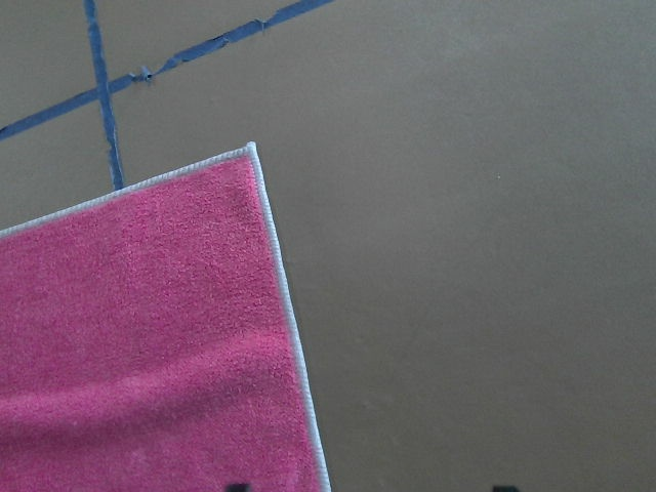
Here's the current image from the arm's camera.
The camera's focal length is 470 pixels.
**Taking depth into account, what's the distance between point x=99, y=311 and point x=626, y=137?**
approx. 13 inches

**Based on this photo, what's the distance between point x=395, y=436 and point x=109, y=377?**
approx. 7 inches

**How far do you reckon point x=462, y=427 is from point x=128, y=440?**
approx. 8 inches

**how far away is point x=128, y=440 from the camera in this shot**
approx. 11 inches

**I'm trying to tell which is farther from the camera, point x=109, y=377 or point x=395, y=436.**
point x=109, y=377

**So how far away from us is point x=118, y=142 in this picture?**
approx. 13 inches

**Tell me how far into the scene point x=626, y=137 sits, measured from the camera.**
approx. 10 inches

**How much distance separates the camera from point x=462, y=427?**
approx. 10 inches

